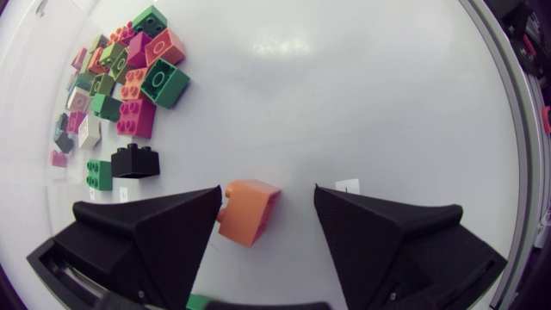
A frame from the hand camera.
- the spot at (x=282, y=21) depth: 14.1 centimeters
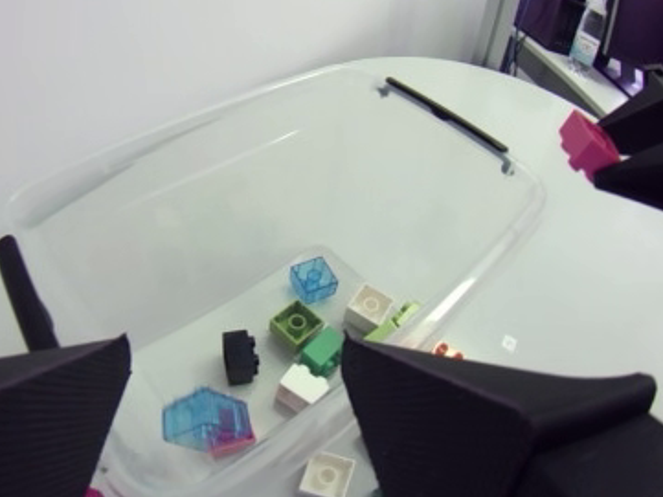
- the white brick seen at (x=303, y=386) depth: 28.5 centimeters
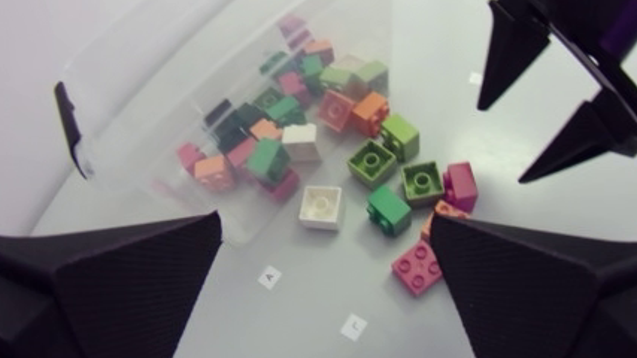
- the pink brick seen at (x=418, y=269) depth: 24.0 centimeters
